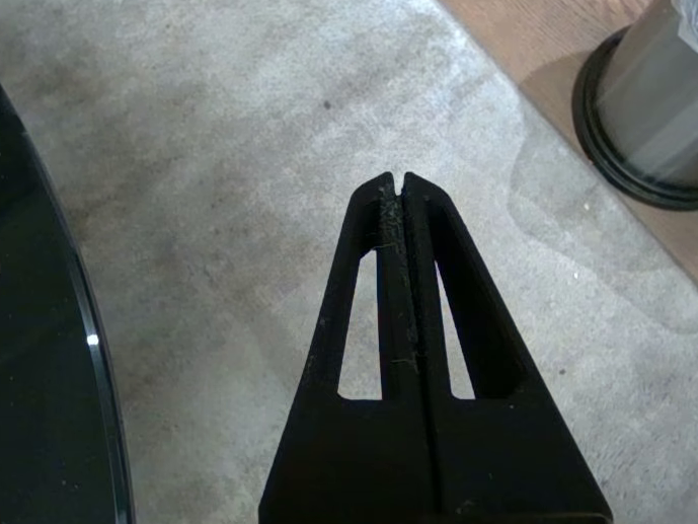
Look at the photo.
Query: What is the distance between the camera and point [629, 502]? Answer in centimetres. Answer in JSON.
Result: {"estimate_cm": 69.0}
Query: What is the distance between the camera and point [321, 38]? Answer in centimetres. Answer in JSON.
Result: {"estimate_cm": 80.7}
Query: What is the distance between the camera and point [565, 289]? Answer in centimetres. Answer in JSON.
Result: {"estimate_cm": 73.7}
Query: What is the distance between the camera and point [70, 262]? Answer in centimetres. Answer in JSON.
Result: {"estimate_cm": 27.9}
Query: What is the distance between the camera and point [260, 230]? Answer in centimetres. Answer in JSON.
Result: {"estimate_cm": 75.6}
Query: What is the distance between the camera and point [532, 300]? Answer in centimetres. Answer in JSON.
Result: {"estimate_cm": 73.5}
